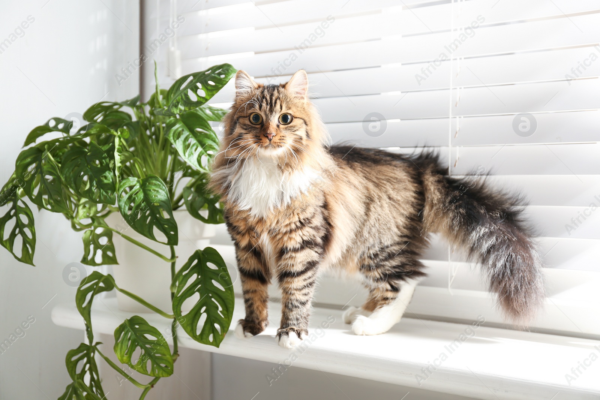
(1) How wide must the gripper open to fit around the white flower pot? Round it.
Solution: ~18 centimeters
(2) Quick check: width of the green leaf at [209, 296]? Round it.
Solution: ~8 centimeters
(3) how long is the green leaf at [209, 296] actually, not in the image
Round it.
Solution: ~12 centimeters
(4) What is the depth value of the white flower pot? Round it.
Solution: ~82 centimeters
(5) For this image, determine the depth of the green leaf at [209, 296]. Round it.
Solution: ~68 centimeters
